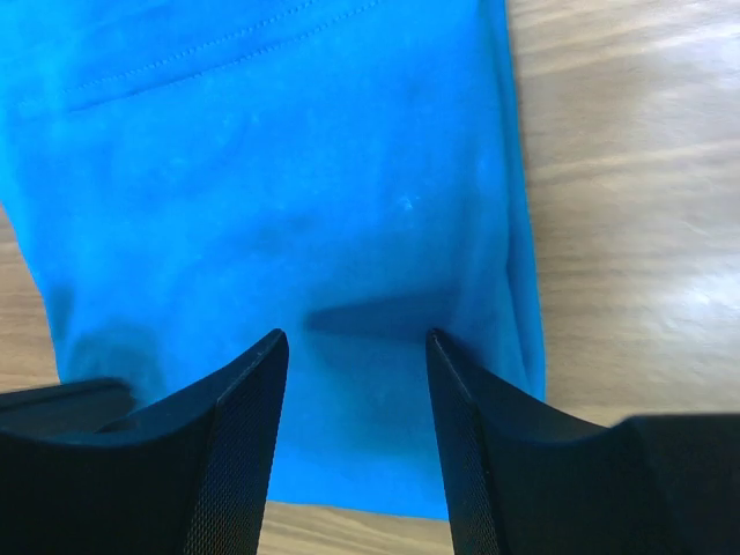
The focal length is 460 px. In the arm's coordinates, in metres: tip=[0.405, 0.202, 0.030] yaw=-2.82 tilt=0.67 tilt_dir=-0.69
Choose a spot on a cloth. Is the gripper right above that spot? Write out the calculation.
Cloth: at (229, 170)
Going straight down, the gripper lands at: (363, 331)
Error right in the picture ≈ -0.049 m
Error up in the picture ≈ 0.052 m
Picture right, in the arm's axes = (cos(yaw), sin(yaw)) = (cos(-2.82), sin(-2.82)) = (-0.949, -0.316)
Picture up, in the arm's axes = (-sin(yaw), cos(yaw)) = (0.316, -0.949)
Move = error right × picture right + error up × picture up = -0.049 × (-0.949, -0.316) + 0.052 × (0.316, -0.949) = (0.063, -0.034) m
Goal = tip + move = (0.405, 0.202) + (0.063, -0.034) = (0.468, 0.168) m
Distance to move = √(0.063² + (-0.034)²) = 0.072 m
Lined up (within 0.02 m)? 0.072 ≥ 0.02, so no
